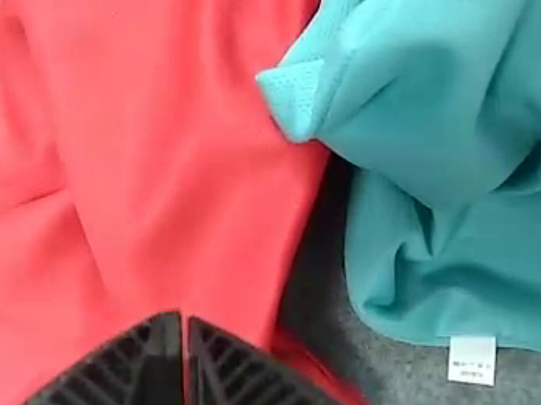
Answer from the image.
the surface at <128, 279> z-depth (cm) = 20.1
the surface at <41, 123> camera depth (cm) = 22.2
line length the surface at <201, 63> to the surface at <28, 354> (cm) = 12.2
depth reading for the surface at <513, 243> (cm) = 22.4
